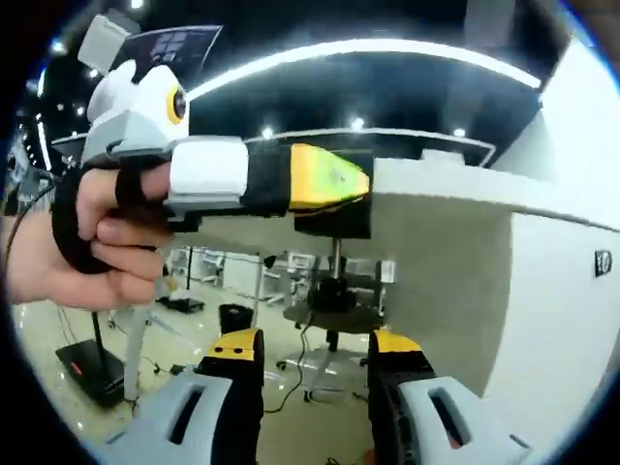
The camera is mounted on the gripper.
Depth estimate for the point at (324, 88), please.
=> Around 236.1 cm.
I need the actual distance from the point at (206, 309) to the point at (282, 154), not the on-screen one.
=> Just about 234.2 cm.
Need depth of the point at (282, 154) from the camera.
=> Around 8.3 cm.
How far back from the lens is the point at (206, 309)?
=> Approximately 188.5 cm.
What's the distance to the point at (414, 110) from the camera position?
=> It's 242.4 cm away.
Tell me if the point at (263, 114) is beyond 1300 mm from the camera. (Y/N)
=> Y
